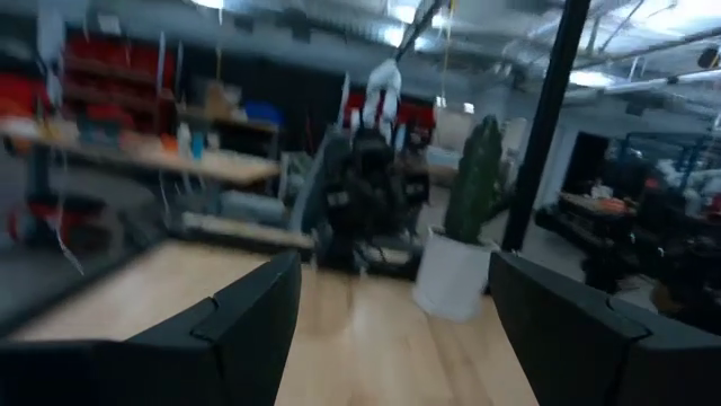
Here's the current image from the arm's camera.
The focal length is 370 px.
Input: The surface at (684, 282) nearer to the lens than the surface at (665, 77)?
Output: Yes.
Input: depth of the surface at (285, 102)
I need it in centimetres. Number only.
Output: 499
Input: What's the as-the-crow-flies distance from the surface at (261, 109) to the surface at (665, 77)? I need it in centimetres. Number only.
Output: 544
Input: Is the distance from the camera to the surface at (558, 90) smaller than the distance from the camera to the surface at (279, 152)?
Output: Yes.
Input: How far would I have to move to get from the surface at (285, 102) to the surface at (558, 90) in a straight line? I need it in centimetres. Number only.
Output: 467
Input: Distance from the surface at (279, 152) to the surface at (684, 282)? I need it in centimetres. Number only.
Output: 477
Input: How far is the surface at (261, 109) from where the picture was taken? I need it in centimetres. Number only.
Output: 497
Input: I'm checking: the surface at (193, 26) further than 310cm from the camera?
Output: Yes.
